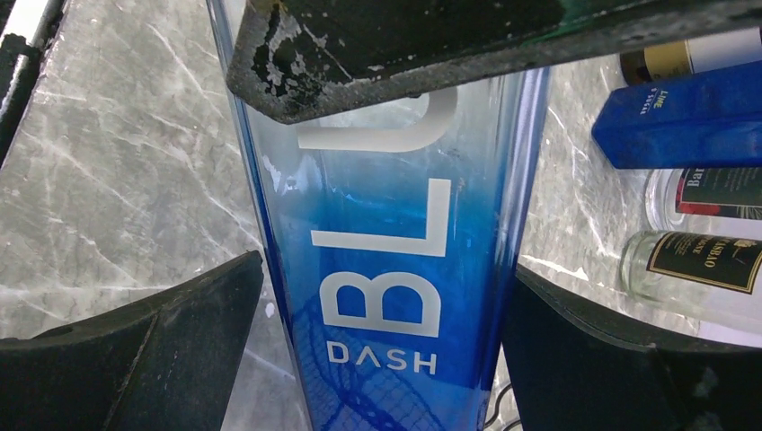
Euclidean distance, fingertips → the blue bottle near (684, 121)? roughly 300 millimeters
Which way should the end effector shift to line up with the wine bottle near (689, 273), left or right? Should be right.
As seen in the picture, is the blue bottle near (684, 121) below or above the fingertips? The blue bottle near (684, 121) appears above the fingertips in the picture.
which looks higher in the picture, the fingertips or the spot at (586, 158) The spot at (586, 158) is higher in the picture.
